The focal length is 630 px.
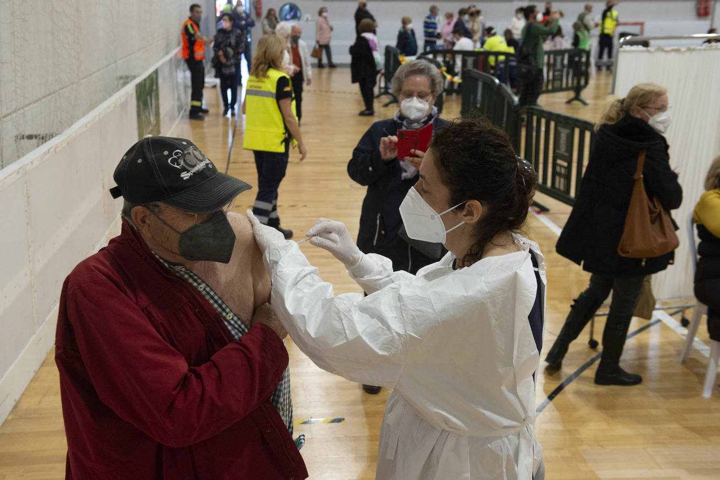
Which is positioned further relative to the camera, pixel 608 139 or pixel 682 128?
pixel 682 128

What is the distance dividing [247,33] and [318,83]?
2.34m

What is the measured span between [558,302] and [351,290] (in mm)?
1516

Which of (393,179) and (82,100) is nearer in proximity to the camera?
(393,179)

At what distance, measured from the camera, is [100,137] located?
4.89 meters

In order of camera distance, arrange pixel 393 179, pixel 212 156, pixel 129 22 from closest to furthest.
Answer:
pixel 393 179
pixel 129 22
pixel 212 156

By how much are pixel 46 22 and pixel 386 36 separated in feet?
62.3

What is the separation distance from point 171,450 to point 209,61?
65.8 ft

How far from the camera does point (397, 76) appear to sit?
10.3 ft

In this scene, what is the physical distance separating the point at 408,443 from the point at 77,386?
79 centimetres

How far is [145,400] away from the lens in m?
1.21

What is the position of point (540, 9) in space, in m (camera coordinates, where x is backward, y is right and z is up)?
(-22.44, 6.37, 8.16)

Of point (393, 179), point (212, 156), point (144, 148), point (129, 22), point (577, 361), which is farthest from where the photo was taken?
point (212, 156)

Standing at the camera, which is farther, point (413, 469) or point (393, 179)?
point (393, 179)

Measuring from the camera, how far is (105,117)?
5047 millimetres

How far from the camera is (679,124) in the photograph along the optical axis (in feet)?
14.0

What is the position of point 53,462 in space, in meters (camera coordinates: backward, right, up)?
(-2.84, -1.37, -0.99)

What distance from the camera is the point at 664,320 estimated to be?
175 inches

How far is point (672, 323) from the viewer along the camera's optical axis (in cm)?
440

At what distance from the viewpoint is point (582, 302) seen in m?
3.67

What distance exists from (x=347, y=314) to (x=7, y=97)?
8.91ft

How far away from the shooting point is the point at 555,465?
116 inches

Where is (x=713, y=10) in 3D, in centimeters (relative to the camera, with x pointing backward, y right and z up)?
(-2255, 1259, 814)
